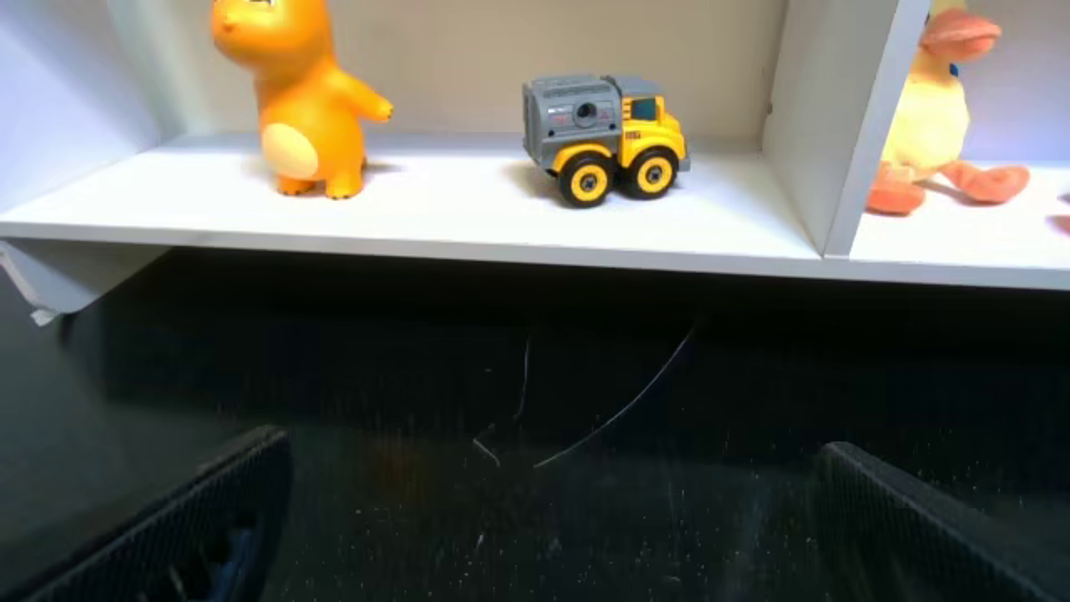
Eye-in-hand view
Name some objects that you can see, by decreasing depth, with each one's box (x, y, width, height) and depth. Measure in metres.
- orange dinosaur figurine: [212, 0, 181, 199]; 0.332 m
- yellow toy truck: [523, 75, 167, 132]; 0.313 m
- yellow plush duck: [868, 7, 162, 209]; 0.311 m

